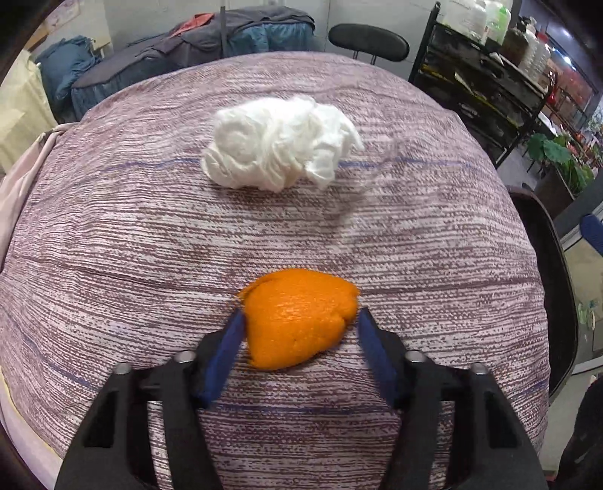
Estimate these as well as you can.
Measure the surface at <188, 255> to the surface at <363, 274>, straight line. Use cm. Answer in a sentence. Answer: Measured in 3D, the distance from the surface at <188, 255> to the surface at <363, 274> is 10.8 cm.
Along the viewing direction, how far away is the crumpled white tissue wad in cm? Answer in a sentence. Answer: The estimated depth of the crumpled white tissue wad from the camera is 10.1 cm.
checking depth order, the purple striped bed cover at <150, 245> or the surface at <323, 421> nearer the camera? Answer in a sentence. Answer: Measured from the camera, the closer of the purple striped bed cover at <150, 245> and the surface at <323, 421> is the surface at <323, 421>.
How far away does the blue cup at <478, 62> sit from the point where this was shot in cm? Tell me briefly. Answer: The camera can't see the blue cup from here.
